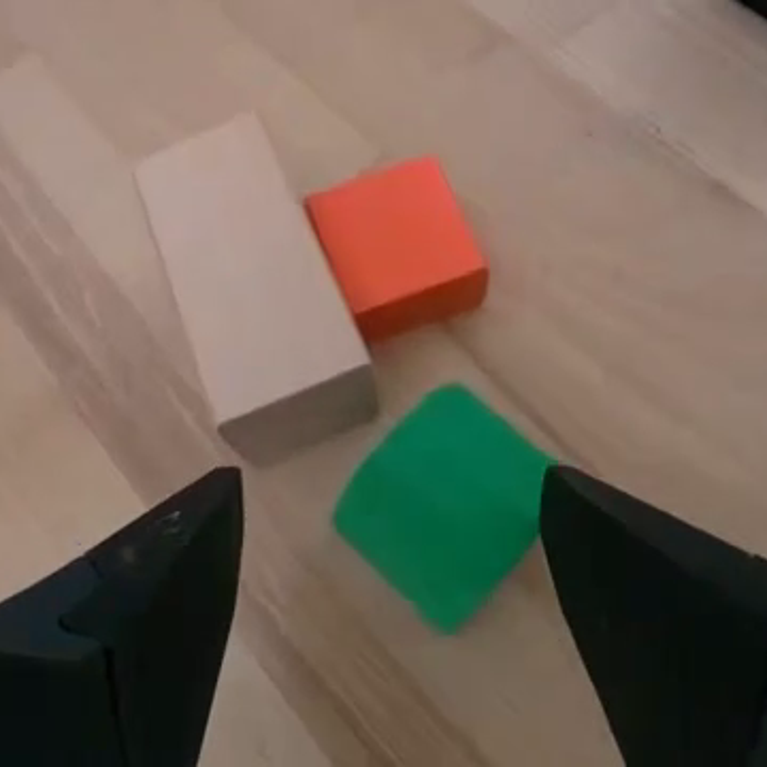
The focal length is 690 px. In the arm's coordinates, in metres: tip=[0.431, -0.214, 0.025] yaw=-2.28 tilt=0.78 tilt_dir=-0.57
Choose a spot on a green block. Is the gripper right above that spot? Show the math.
Green block: at (442, 508)
Where the gripper would land: (390, 518)
Error right in the image ≈ 0.009 m
Error up in the image ≈ 0.001 m
Image right, in the arm's axes = (cos(yaw), sin(yaw)) = (cos(-2.28), sin(-2.28)) = (-0.651, -0.759)
Image up, in the arm's axes = (-sin(yaw), cos(yaw)) = (0.759, -0.651)
Move = error right × image right + error up × image up = 0.009 × (-0.651, -0.759) + 0.001 × (0.759, -0.651) = (-0.005, -0.007) m
Goal = tip + move = (0.431, -0.214) + (-0.005, -0.007) = (0.426, -0.221) m
Length of the move = √((-0.005)² + (-0.007)²) = 0.009 m
Lined up (within 0.02 m)? 0.009 < 0.02, so yes
